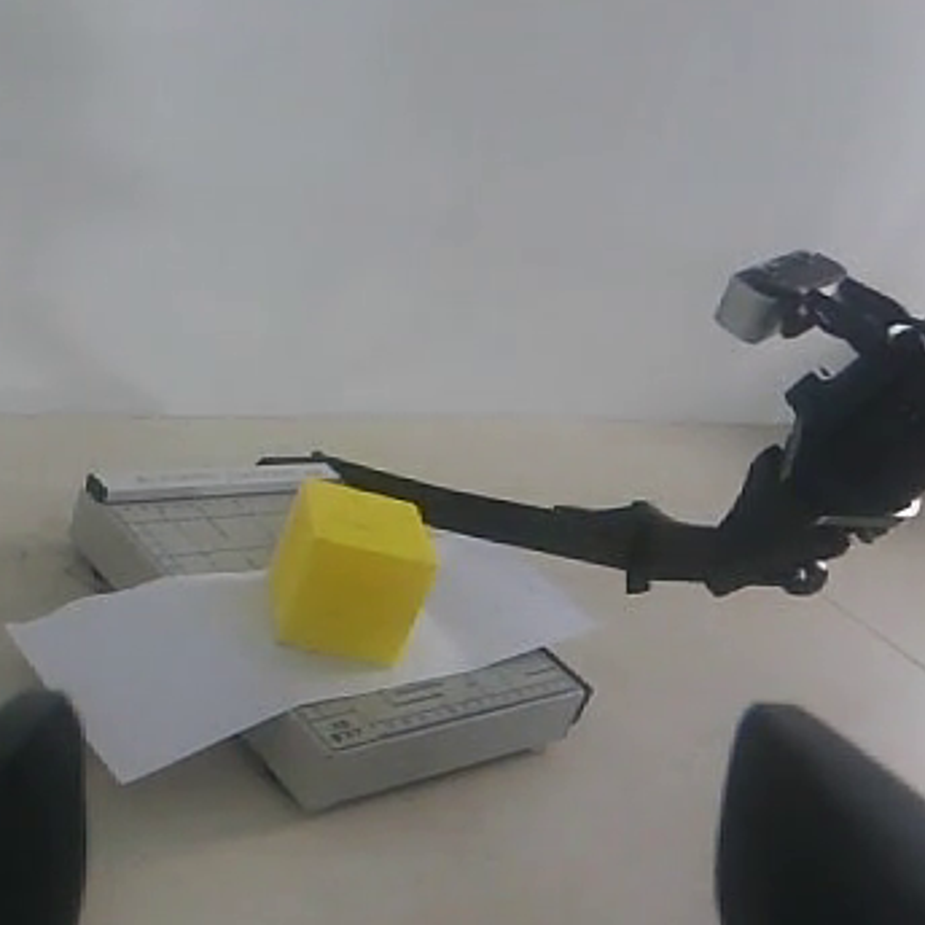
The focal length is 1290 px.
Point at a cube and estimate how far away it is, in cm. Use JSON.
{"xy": [356, 555], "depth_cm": 59.2}
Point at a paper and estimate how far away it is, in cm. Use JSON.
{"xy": [170, 668], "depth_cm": 57.4}
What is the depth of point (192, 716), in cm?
55.7
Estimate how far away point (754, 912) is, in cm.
11.1
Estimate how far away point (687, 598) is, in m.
0.910
